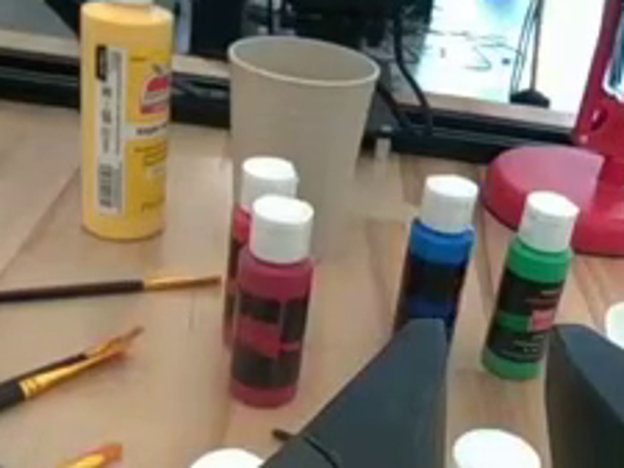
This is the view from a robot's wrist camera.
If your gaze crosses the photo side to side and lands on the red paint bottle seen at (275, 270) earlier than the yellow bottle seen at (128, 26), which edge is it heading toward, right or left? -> Left.
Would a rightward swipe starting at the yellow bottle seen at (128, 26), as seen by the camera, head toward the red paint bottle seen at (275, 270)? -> Yes.
